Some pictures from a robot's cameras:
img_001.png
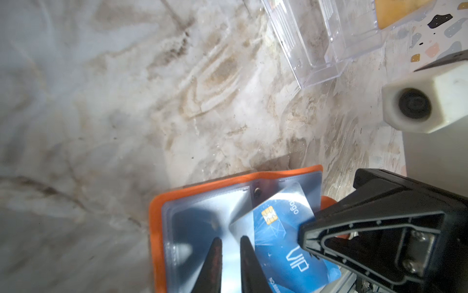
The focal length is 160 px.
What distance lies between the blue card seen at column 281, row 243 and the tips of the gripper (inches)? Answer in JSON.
{"answer_in": 1.7}
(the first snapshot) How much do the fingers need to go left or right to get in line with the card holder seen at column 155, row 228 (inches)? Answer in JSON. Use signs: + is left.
{"left_in": 1.5}
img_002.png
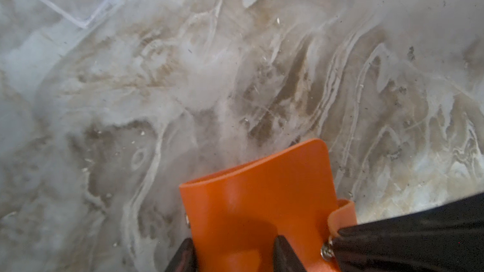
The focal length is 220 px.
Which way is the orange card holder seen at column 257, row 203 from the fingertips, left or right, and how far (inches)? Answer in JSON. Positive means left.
{"left_in": -0.4}
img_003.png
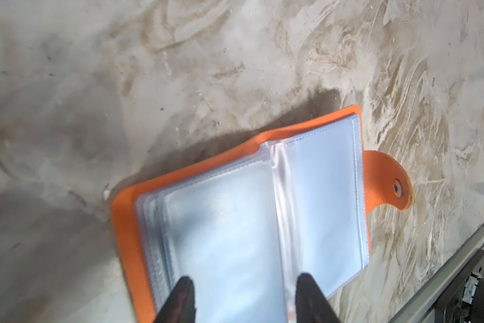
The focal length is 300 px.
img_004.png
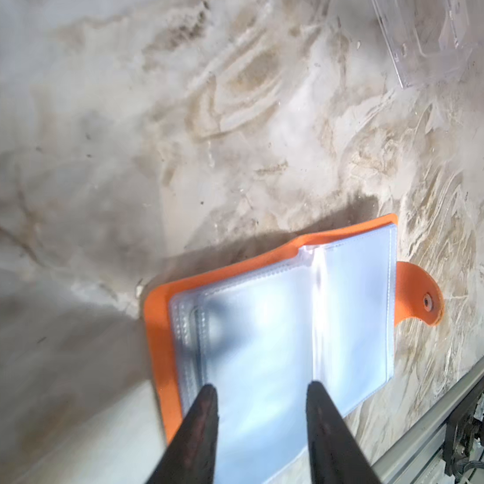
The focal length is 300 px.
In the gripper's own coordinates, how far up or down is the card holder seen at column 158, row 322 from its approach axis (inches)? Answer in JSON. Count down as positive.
{"down_in": -0.7}
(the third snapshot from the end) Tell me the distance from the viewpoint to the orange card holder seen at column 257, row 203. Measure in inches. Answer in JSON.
{"answer_in": 3.5}
